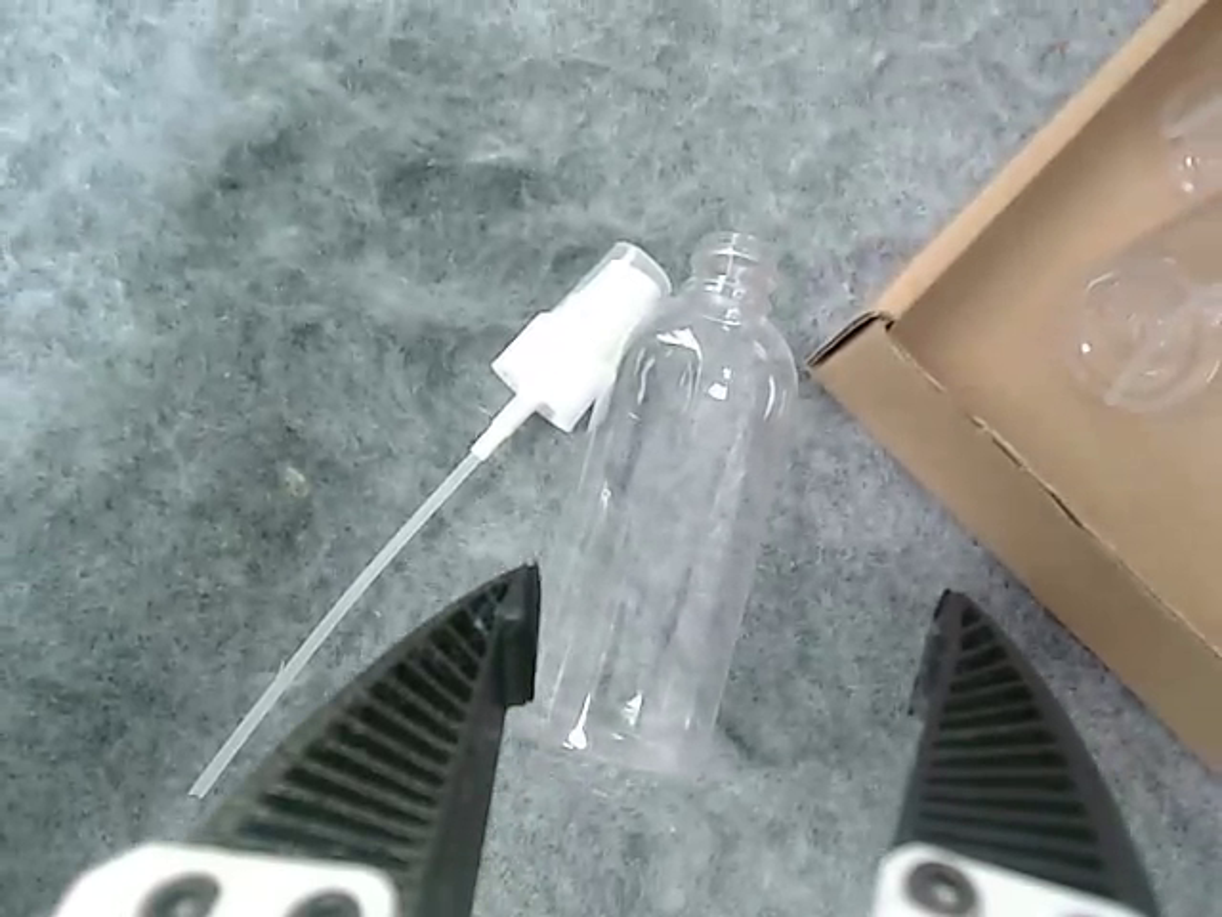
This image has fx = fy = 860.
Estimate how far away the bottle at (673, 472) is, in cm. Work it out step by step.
Actual size ≈ 12.9 cm
Opposite edges: (600, 757), (736, 233)
Apparent size = sqrt((736 - 600)^2 + (757 - 233)^2) = 541 px
Depth = focal length * actual size / apparent size = 860 * 12.9 / 541 = 20.5 cm
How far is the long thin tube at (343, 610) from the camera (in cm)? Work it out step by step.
Actual size ≈ 10.0 cm
Opposite edges: (191, 795), (473, 453)
Apparent size = sqrt((473 - 191)^2 + (795 - 453)^2) = 443 px
Depth = focal length * actual size / apparent size = 860 * 10.0 / 443 = 19.4 cm
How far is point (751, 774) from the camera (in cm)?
19.8
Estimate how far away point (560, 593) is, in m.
0.20
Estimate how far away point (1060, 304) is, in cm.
21.0
